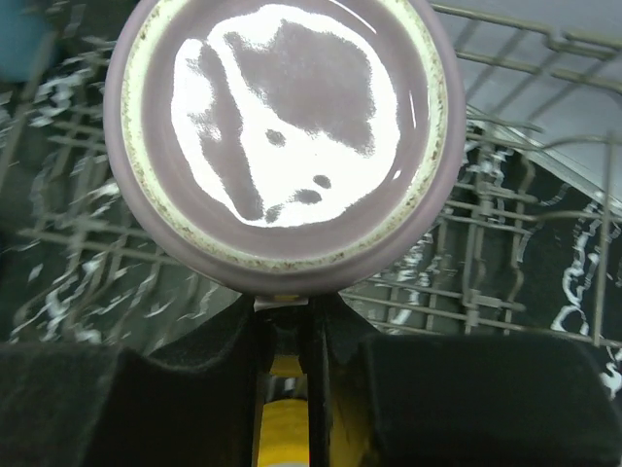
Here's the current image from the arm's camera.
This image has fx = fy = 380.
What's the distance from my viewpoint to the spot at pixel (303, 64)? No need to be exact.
From the lens, the spot at pixel (303, 64) is about 0.08 metres away.
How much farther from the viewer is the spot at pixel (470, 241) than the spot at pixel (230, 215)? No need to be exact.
Relative to the camera, the spot at pixel (470, 241) is deeper than the spot at pixel (230, 215) by 0.21 metres.
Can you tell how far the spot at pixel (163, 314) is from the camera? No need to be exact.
The estimated depth of the spot at pixel (163, 314) from the camera is 0.27 metres.
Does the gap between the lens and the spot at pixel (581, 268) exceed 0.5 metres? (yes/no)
No
